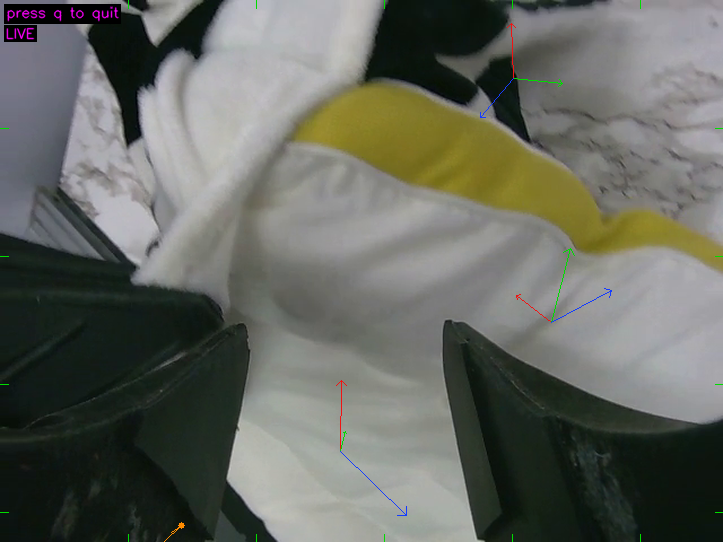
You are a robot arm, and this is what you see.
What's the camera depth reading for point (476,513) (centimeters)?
approximately 10.8 cm

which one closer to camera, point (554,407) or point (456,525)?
point (554,407)

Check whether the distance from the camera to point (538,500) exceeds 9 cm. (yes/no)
no

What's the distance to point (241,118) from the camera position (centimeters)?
approximately 14.5 cm

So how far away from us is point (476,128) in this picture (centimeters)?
approximately 15.5 cm

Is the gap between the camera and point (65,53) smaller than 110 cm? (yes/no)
yes

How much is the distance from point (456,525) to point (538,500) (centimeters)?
approximately 20.6 cm

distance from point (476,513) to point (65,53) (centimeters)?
approximately 75.7 cm

